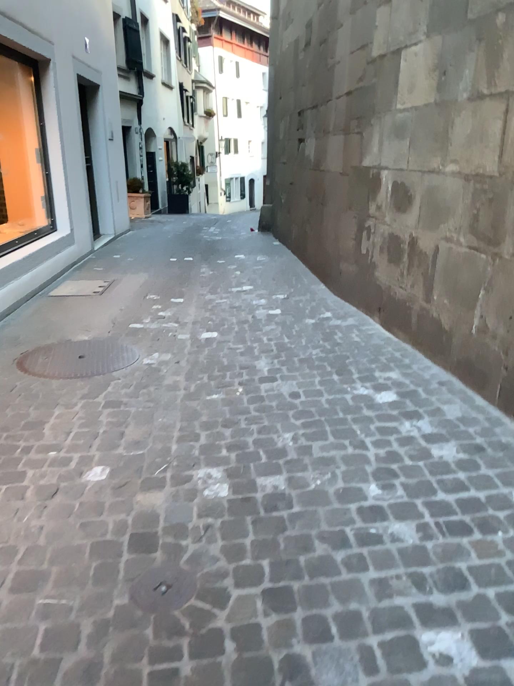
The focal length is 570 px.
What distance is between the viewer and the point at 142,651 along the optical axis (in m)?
1.42

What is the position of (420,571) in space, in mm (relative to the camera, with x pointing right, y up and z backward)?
(477, -682, -1647)

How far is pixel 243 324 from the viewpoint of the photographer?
4047mm

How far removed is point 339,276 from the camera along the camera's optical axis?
471cm

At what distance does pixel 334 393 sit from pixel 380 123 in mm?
1986

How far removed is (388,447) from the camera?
232 centimetres

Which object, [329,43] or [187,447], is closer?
[187,447]

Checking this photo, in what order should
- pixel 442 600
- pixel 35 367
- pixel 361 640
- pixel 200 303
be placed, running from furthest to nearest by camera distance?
pixel 200 303
pixel 35 367
pixel 442 600
pixel 361 640

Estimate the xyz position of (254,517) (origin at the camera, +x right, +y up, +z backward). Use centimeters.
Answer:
(-1, -61, -192)

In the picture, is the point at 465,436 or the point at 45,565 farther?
the point at 465,436

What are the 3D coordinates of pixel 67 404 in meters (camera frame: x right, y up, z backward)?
(-0.95, -0.35, -2.84)

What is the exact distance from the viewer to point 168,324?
411cm

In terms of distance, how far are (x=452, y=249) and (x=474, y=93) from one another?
741 millimetres

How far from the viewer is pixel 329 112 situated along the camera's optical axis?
193 inches

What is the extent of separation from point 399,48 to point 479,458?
254 cm

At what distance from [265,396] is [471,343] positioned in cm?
106

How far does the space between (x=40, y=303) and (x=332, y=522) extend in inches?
141

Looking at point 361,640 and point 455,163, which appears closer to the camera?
point 361,640

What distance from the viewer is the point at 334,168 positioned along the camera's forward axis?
4777mm

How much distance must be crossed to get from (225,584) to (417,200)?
2490mm

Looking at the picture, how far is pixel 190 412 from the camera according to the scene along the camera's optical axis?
274cm

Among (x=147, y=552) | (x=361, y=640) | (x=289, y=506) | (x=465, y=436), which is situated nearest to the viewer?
(x=361, y=640)

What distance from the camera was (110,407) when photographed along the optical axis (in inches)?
111
